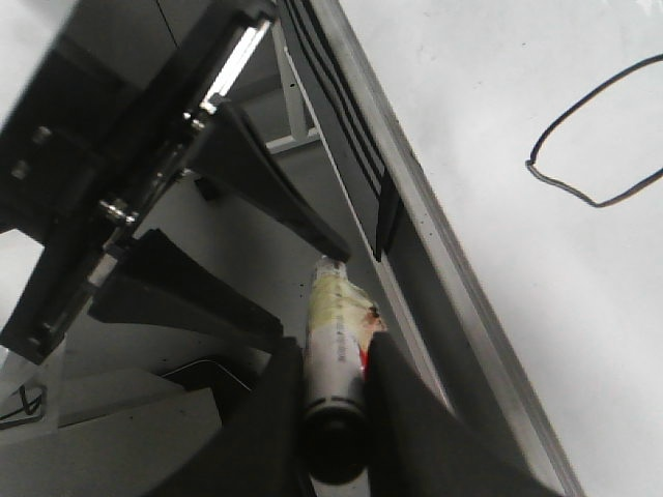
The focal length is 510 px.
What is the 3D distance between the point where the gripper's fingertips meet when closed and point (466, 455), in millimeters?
51

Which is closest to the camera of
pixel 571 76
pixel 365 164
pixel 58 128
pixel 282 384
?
pixel 282 384

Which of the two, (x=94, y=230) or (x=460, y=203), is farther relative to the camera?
(x=460, y=203)

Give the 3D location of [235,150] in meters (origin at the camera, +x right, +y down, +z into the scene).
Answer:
(-0.032, -0.028, 0.163)

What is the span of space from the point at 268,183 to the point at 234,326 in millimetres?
54

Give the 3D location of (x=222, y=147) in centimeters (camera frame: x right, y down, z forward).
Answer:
(-3.6, -2.9, 16.2)

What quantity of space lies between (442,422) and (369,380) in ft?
0.073

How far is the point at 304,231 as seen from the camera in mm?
177

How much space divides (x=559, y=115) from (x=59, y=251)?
21.0 centimetres

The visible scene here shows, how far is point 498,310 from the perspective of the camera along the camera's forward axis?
0.840 feet

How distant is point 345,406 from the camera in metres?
0.095

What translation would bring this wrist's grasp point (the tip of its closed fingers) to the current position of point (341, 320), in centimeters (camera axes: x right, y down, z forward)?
(0.1, -1.0, 1.6)

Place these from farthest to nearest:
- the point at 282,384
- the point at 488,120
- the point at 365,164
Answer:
the point at 365,164 → the point at 488,120 → the point at 282,384

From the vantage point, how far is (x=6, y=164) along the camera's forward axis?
150 millimetres

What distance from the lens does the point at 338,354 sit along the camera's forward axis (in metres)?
0.114

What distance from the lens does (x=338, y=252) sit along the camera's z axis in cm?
18.3

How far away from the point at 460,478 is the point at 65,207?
141 millimetres

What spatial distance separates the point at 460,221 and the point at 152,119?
0.170m

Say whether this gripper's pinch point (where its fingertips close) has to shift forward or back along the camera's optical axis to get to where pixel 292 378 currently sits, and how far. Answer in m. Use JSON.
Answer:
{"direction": "back", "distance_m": 0.025}

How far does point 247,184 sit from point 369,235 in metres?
0.522

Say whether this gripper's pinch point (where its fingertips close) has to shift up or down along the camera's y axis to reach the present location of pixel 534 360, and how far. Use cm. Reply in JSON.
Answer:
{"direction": "down", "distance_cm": 2.7}

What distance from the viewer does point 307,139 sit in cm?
125.3

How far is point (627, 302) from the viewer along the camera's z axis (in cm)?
21.1

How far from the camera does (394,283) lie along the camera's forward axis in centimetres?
68.9

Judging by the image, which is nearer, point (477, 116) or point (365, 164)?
point (477, 116)

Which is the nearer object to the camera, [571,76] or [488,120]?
[571,76]

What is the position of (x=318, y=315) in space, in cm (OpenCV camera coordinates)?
(-0.5, 2.1, 13.9)
